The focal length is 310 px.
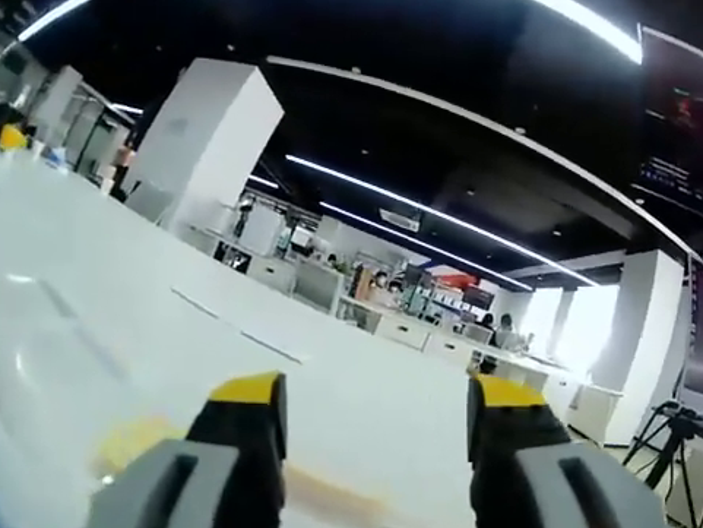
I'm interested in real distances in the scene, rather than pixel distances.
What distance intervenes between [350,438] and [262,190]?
17.109 feet

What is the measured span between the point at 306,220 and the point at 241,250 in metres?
2.450

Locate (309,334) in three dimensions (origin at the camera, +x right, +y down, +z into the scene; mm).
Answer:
(-104, 170, 730)

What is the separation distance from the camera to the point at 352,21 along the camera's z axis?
2063mm

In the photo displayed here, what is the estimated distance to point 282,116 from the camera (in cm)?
404.4

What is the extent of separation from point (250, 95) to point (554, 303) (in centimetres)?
563.8

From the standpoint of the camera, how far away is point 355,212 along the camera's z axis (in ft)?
16.211

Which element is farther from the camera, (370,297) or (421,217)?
(421,217)

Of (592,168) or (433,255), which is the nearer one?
(592,168)

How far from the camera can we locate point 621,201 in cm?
222.9

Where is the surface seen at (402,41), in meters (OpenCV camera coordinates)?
(0.403, -1.911, 2.123)

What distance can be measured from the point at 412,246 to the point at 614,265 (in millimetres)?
3508

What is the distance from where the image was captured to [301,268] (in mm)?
2431

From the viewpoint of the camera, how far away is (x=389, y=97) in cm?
286.3

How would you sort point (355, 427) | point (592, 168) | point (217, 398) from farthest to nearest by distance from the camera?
point (592, 168), point (355, 427), point (217, 398)

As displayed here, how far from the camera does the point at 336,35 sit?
2.296 metres

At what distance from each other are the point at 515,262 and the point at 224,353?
16.825 ft

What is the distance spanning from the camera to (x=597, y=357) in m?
3.124

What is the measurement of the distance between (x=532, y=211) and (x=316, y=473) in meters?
4.372

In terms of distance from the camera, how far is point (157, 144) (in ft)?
9.313

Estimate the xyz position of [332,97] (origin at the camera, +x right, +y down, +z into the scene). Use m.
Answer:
(-0.255, -1.937, 3.222)

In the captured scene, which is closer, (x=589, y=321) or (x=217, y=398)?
(x=217, y=398)

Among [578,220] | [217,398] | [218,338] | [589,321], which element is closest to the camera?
[217,398]
